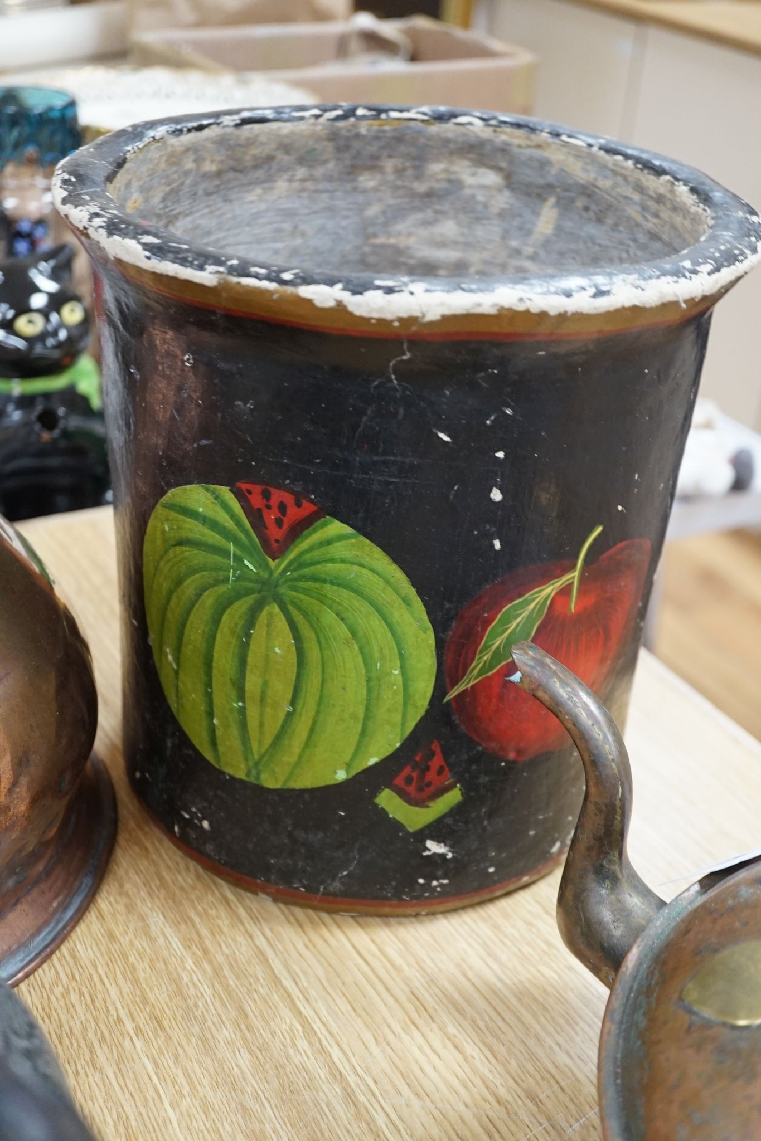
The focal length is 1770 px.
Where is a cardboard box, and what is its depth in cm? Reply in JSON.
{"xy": [360, 81], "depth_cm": 151.9}
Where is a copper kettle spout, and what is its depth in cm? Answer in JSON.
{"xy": [600, 824], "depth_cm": 58.4}
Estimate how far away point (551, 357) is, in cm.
57.3
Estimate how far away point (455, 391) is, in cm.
57.6
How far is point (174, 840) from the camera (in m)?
0.70
